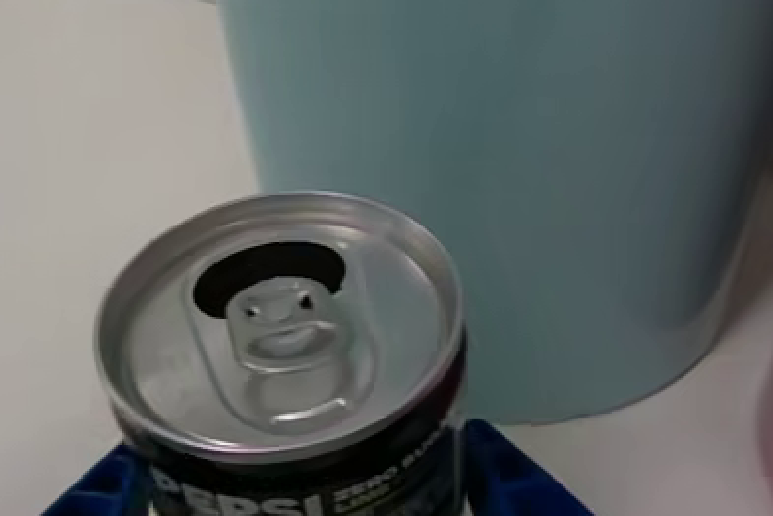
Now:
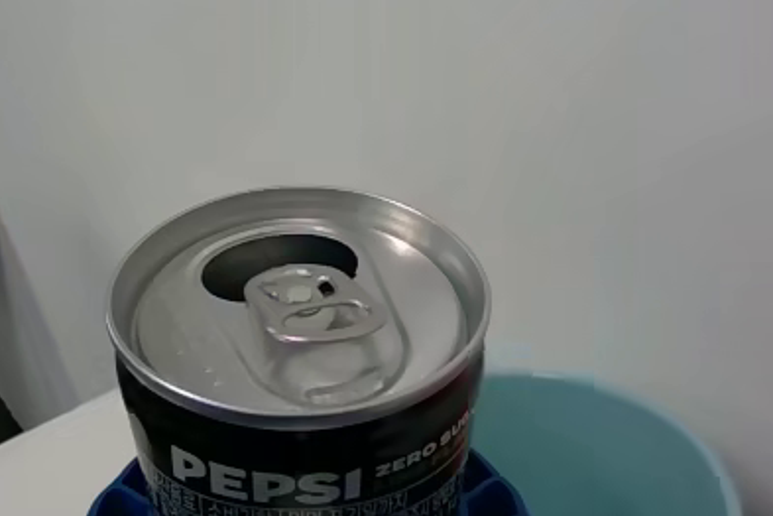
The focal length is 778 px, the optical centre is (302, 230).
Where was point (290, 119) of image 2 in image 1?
out of view
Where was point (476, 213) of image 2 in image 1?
out of view
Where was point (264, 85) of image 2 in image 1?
out of view
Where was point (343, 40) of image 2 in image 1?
out of view
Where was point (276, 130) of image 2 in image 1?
out of view
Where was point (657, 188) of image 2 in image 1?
out of view
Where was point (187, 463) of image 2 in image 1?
on the gripper
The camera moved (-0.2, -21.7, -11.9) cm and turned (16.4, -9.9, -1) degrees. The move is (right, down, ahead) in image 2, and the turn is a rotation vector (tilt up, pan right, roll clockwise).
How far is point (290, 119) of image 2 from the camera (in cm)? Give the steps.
Match in image 1: out of view, so can't triangulate
Estimated depth ≈ 50.3 cm
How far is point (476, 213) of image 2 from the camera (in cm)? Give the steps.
Match in image 1: out of view, so can't triangulate
Estimated depth ≈ 39.2 cm
